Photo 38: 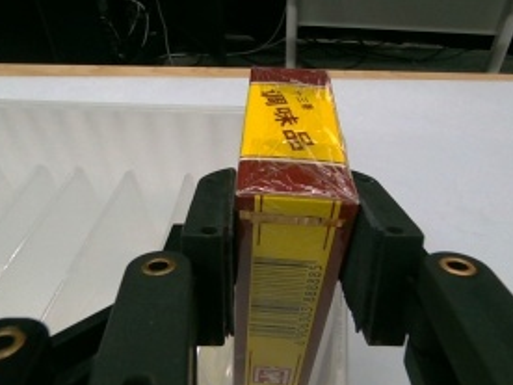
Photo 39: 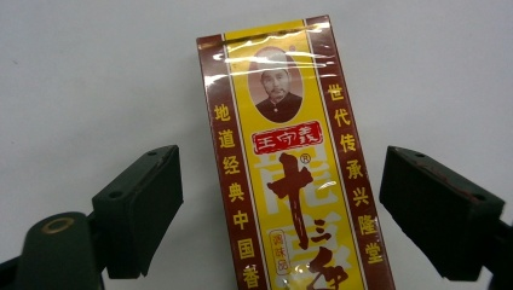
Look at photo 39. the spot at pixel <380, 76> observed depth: 0.137m
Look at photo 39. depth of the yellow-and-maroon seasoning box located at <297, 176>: 0.105m
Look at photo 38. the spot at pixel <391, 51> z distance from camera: 1.880m
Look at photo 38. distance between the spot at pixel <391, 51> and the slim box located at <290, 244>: 2.012m
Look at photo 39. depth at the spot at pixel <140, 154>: 0.133m
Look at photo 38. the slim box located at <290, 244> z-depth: 0.086m
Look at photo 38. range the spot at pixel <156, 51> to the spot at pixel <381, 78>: 1.718m
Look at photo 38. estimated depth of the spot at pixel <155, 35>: 1.842m
